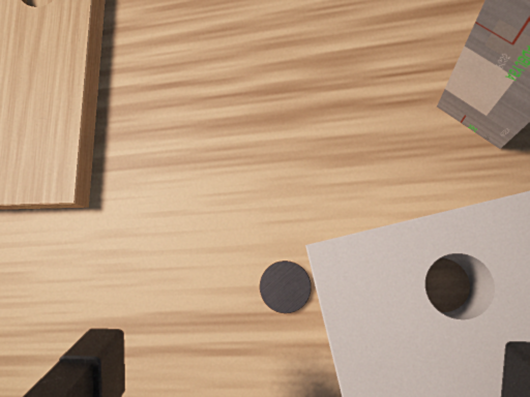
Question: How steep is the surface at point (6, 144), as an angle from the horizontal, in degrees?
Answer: 0 degrees

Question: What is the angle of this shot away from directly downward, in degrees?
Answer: 15 degrees

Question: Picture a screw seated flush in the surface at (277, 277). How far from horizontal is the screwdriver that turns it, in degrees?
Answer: 90 degrees

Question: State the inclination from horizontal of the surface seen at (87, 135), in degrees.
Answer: 90 degrees

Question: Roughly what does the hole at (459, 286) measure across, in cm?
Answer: 2.0 cm

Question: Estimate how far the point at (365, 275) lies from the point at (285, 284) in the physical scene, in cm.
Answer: 4.2 cm

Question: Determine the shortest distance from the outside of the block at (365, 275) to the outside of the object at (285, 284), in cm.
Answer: 0.4 cm

